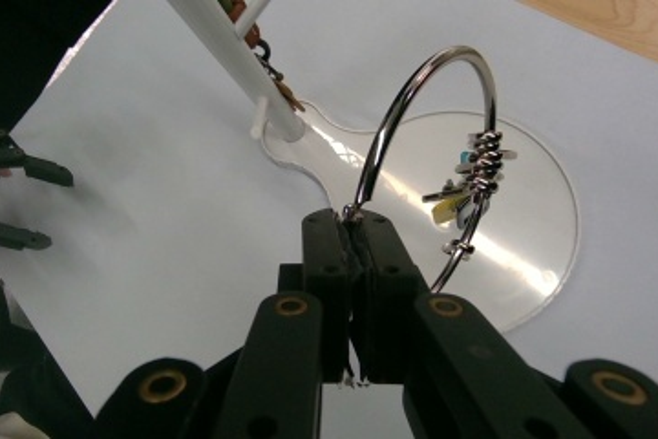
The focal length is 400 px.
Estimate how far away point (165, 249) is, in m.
0.367
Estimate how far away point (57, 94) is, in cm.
45.2
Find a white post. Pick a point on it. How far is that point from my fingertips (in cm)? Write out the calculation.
Where the fingertips would meet: at (341, 242), depth ≈ 11.2 cm
White post: at (220, 46), depth ≈ 21.7 cm
Ahead = object depth − fingertip depth = 21.7 − 11.2 = 10.5 cm
Right of the fingertips ≈ -5.8 cm
Down from the fingertips ≈ -10.1 cm
Total distance = √(ahead² + right² + down²) = √(10.5² + (-5.8)² + (-10.1)²) = 15.7 cm
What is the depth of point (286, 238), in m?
0.334
